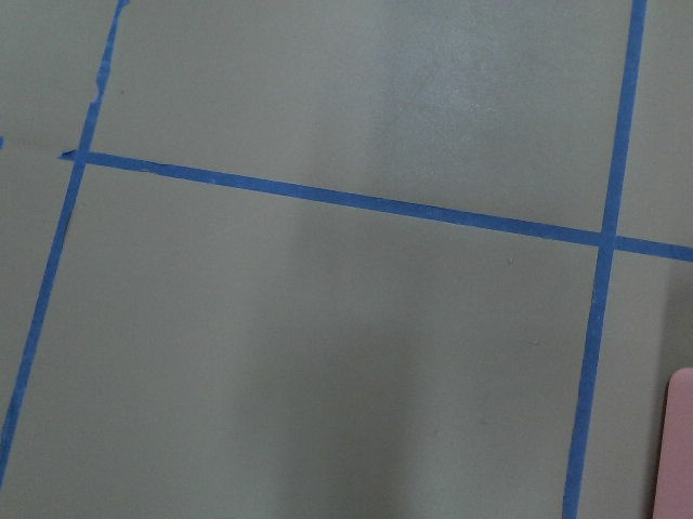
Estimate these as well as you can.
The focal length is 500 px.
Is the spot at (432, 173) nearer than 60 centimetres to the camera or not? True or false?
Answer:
True.
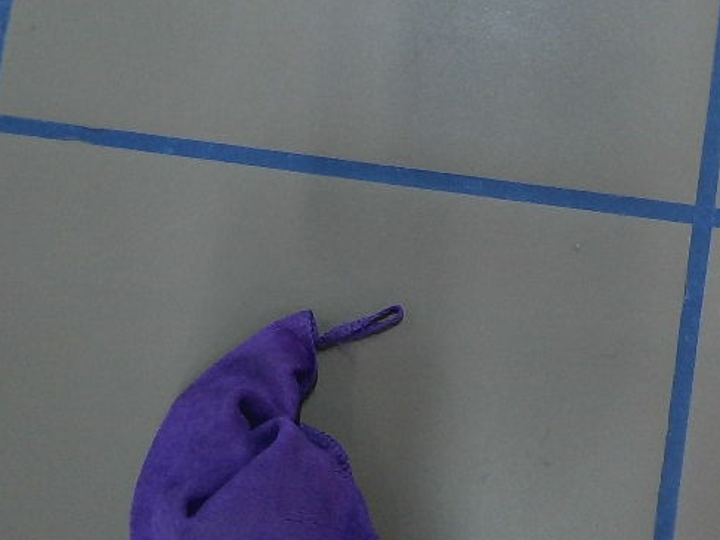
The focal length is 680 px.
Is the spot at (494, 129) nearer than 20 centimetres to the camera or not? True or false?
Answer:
False.
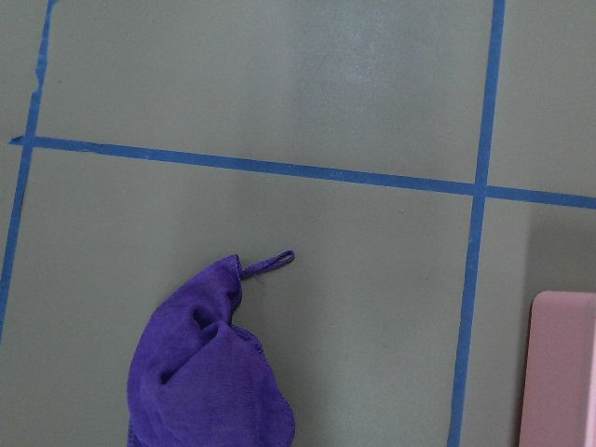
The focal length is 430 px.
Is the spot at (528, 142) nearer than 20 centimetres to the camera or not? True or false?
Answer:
False.
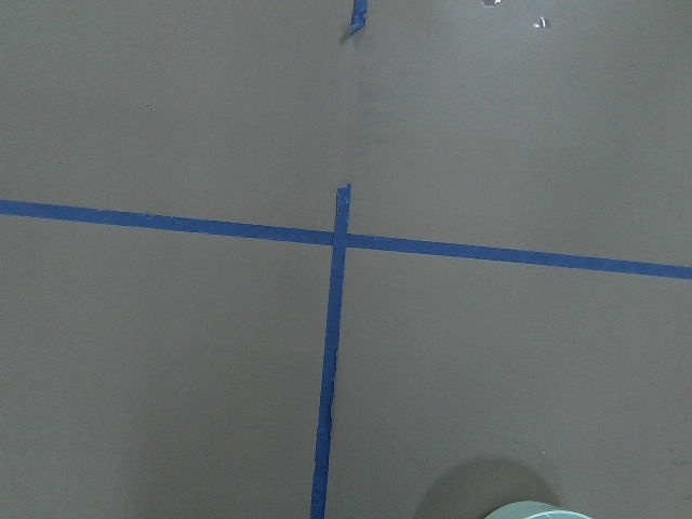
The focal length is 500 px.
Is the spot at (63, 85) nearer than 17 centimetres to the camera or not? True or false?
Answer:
False.
